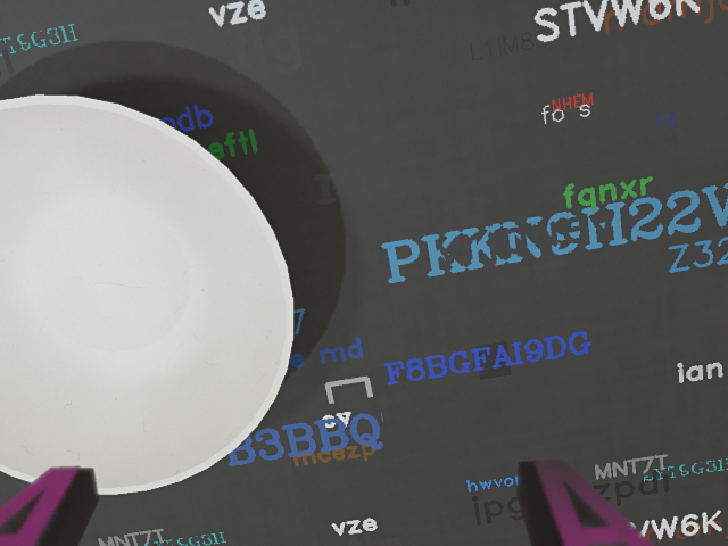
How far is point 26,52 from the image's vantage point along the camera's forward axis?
31.3 cm

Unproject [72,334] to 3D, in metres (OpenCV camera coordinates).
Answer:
(-0.123, 0.026, 0.350)

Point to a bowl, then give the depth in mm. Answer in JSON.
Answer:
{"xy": [77, 292], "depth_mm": 343}

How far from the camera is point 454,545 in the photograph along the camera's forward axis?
392 millimetres

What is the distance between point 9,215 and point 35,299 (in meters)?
0.037

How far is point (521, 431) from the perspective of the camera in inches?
14.58

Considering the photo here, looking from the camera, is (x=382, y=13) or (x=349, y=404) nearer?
(x=382, y=13)

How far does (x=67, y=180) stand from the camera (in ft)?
1.069

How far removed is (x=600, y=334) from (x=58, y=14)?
250mm

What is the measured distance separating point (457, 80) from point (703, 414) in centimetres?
18.3

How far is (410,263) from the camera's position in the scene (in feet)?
1.124

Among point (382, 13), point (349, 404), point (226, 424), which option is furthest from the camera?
point (349, 404)

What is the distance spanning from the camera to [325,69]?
1.034 feet

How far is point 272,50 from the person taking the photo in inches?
12.31

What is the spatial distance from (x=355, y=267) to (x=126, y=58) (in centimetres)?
12.1

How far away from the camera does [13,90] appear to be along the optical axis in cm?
31.8

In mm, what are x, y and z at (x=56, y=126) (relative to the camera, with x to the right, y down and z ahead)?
(-112, -53, 300)

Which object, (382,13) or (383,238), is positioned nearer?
(382,13)
